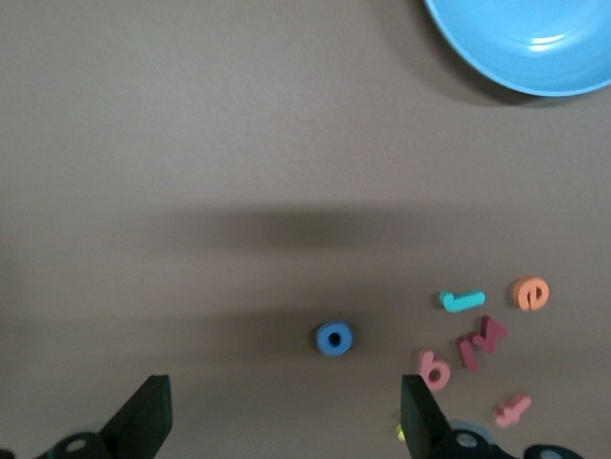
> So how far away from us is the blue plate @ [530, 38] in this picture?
10 in
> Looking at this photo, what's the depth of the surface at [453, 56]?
10 in
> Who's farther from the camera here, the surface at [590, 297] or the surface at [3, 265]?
the surface at [590, 297]
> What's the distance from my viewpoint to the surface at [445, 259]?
11 in
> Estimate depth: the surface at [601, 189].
12 in
